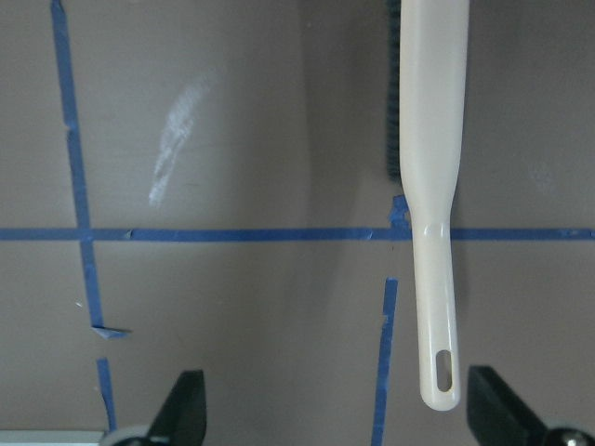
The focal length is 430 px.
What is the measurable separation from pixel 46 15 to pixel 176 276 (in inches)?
7.82

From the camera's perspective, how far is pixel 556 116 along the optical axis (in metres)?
0.305

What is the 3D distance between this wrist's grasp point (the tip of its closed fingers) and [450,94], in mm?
173

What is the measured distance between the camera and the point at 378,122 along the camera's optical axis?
0.304 metres

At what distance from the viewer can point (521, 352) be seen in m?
0.367

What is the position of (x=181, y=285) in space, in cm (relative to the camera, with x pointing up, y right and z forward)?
(-4.8, -9.4, 34.2)

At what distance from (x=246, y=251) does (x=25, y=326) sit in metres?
0.194

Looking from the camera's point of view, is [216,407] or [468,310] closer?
[468,310]

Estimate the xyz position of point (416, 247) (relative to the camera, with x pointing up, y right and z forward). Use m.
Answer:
(-0.014, 0.073, 0.270)

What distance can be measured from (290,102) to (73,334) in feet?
0.841

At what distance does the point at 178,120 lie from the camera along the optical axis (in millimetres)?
301

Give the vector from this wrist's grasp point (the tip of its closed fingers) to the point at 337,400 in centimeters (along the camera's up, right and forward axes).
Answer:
(-9.7, 2.1, 21.9)

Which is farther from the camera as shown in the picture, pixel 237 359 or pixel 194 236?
pixel 237 359

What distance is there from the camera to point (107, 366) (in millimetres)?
364

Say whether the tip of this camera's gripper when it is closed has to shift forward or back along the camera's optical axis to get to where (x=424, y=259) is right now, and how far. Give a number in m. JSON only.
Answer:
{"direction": "forward", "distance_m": 0.108}

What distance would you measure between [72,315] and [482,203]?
0.334 metres

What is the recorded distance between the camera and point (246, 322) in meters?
0.353

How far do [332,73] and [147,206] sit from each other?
165mm

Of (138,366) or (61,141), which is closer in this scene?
(61,141)

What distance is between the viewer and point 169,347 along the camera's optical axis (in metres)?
0.359

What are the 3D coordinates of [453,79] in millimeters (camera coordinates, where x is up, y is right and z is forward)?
(82, 86, 243)

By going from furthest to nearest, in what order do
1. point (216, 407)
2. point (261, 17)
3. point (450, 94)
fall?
1. point (216, 407)
2. point (261, 17)
3. point (450, 94)

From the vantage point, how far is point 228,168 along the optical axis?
0.313 meters

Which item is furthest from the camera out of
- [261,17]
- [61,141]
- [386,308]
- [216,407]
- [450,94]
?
[216,407]

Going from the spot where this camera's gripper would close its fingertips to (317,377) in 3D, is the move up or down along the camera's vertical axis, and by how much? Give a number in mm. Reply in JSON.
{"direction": "down", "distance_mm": 74}

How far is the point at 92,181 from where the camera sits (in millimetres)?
314

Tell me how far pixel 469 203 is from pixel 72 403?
1.225 ft
